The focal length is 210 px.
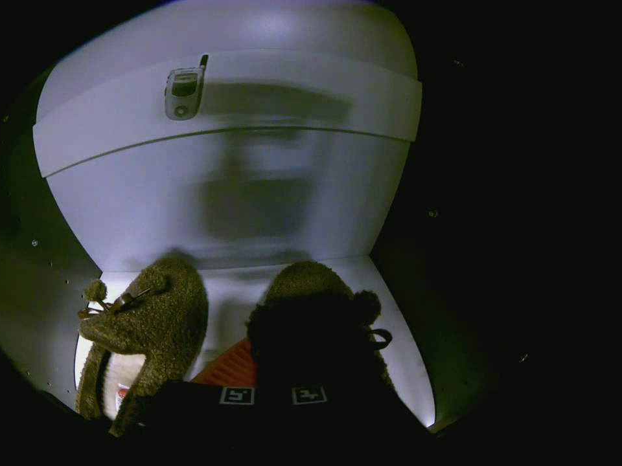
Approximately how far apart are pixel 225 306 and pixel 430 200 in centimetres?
20.9

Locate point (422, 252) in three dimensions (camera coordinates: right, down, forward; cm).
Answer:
(9.6, 1.8, 16.3)

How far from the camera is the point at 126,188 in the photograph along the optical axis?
11.5 centimetres

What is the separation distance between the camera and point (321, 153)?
14.5 centimetres

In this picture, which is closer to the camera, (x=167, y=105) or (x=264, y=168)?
(x=167, y=105)

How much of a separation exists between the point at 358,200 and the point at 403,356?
0.17 m

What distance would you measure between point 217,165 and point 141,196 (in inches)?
2.79

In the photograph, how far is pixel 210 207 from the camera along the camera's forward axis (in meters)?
0.16

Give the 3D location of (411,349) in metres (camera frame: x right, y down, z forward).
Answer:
(0.101, 0.121, 0.155)

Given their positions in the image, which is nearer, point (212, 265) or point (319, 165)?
point (319, 165)

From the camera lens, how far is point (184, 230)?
164mm

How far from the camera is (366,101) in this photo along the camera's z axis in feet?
0.39

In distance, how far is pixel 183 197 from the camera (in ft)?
0.46

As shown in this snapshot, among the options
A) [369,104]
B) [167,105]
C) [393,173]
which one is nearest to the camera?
[167,105]

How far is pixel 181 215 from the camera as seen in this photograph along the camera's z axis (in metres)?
0.15

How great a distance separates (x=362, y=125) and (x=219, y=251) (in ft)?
0.59

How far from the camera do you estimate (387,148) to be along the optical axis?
15.4 centimetres

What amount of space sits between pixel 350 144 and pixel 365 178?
0.04 m

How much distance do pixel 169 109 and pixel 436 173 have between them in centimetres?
19.3

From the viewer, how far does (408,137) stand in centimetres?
14.8

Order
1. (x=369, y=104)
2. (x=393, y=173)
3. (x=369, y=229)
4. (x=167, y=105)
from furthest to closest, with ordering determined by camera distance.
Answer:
1. (x=369, y=229)
2. (x=393, y=173)
3. (x=369, y=104)
4. (x=167, y=105)

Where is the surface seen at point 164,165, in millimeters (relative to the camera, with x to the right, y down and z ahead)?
(-100, -57, 116)

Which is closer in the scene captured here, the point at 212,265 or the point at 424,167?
the point at 424,167
